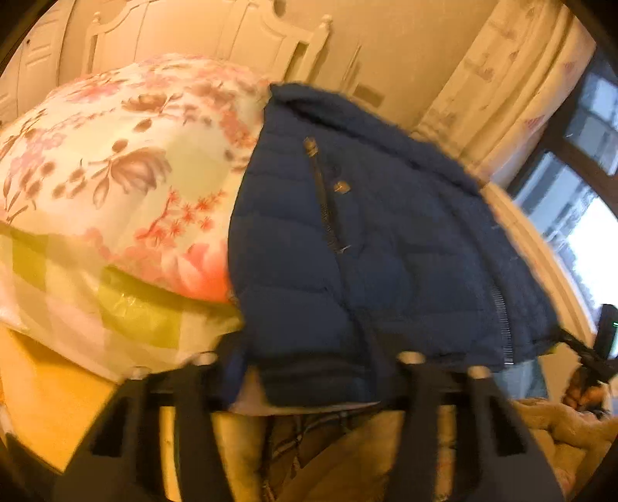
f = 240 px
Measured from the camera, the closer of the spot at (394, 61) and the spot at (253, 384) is the spot at (253, 384).
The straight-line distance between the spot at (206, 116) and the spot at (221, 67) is 26.4 cm.
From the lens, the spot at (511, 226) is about 60.3 cm away.
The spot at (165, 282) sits 11.5 cm from the camera.
